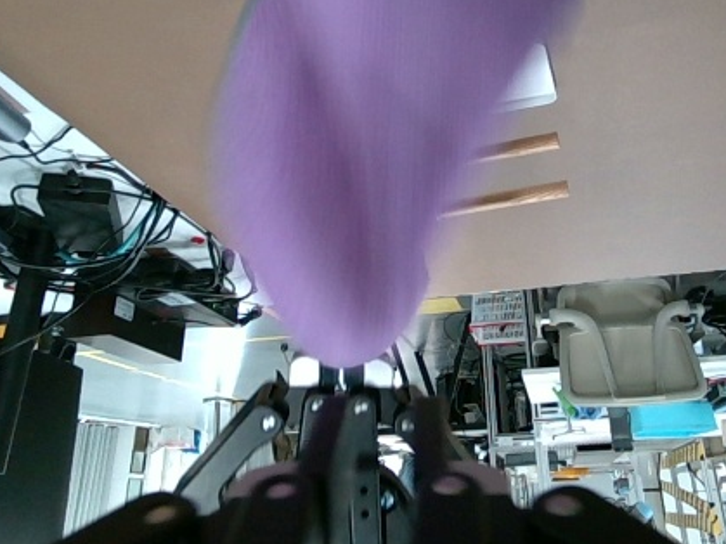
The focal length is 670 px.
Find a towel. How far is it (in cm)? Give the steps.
Location: (371, 78)
Opposite edges: (229, 66), (521, 68)
Size in pixels = √((521 - 229)² + (68 - 66)²) = 292 px
Physical size ≈ 9.3 cm
Depth = focal length · physical size / size in pixels = 670 · 9.3 / 292 = 21.3 cm
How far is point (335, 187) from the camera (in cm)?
19.9
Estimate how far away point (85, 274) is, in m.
0.985
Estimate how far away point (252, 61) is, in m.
0.201
